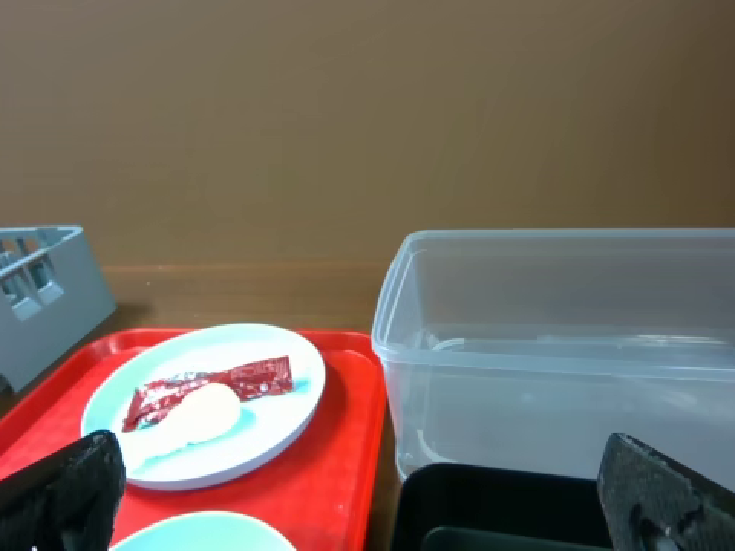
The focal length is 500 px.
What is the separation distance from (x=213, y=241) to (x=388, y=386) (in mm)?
448

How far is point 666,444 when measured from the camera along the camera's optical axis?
265mm

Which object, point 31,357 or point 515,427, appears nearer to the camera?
point 515,427

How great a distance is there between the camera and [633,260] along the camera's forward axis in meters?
0.388

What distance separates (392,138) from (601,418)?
0.396 metres

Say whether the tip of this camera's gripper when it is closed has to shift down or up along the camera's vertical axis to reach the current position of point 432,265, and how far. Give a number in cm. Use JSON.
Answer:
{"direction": "up", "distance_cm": 4.3}

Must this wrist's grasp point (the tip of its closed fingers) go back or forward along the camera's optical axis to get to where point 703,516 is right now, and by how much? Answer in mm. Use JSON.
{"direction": "back", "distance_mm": 27}

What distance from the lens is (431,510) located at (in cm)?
28.1

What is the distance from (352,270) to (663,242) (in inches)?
13.34

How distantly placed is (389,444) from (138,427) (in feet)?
0.628

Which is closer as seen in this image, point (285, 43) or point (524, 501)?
point (524, 501)

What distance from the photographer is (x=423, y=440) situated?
0.305 meters

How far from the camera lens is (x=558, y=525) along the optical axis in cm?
27.0

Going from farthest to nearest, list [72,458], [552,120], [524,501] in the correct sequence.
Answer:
[552,120], [524,501], [72,458]

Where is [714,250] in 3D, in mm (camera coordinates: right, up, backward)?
(260, 19, -372)

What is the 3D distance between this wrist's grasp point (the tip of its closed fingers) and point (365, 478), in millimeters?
232

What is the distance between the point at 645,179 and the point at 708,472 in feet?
1.218

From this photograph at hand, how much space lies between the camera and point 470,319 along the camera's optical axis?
445mm

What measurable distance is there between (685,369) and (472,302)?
0.683ft

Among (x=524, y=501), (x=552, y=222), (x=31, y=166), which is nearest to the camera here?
(x=524, y=501)

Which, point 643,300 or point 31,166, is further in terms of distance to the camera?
point 31,166

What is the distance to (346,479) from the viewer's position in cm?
32.3

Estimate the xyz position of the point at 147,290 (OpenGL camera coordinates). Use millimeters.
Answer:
(-274, -18, -615)

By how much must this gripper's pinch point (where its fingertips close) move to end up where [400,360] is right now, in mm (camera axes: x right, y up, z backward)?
(19, -11, -173)

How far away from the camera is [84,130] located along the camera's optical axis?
0.619 meters

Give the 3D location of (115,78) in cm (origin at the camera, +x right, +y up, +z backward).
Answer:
(-30.0, 23.5, -58.3)

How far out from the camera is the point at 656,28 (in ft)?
1.590
